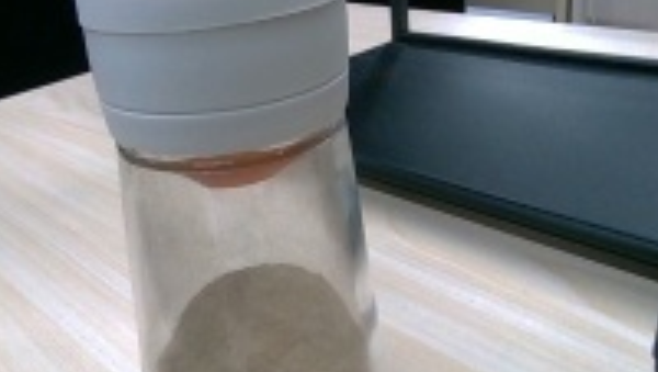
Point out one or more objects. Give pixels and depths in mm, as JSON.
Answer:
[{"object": "shaker", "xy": [251, 222], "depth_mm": 153}]

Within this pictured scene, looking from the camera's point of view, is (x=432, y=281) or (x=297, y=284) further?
(x=432, y=281)

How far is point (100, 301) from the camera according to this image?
0.286 meters

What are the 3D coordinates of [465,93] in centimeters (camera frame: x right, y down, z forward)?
(7.9, -5.4, 43.2)

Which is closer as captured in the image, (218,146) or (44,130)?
(218,146)

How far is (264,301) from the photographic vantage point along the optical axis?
163mm

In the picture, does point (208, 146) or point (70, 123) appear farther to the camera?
point (70, 123)

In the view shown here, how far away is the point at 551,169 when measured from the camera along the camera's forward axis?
0.338 meters

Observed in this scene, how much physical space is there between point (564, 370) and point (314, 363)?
0.330ft

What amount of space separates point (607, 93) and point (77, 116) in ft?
1.121

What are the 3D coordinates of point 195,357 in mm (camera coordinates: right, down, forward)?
(-32, 41, 169)

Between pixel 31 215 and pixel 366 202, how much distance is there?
174mm

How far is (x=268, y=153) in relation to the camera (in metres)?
0.146

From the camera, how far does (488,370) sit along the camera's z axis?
23.8 cm

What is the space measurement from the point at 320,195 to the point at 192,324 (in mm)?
43

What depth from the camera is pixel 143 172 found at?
0.152m

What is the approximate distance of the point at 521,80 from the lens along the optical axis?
17.57 inches

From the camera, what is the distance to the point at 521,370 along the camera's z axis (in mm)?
237
